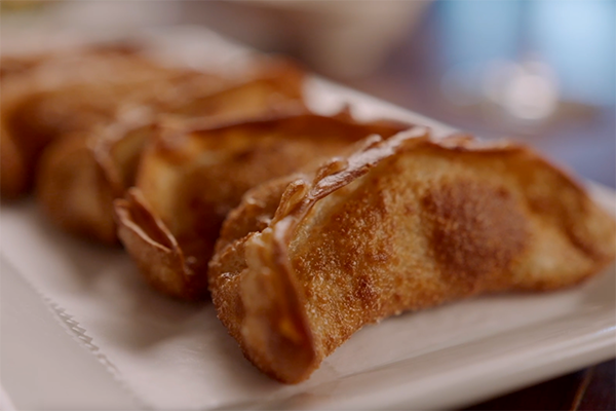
What is the depth value of the fried dumpling at pixel (217, 186) (cm)?
Answer: I'd say 25.1 centimeters.
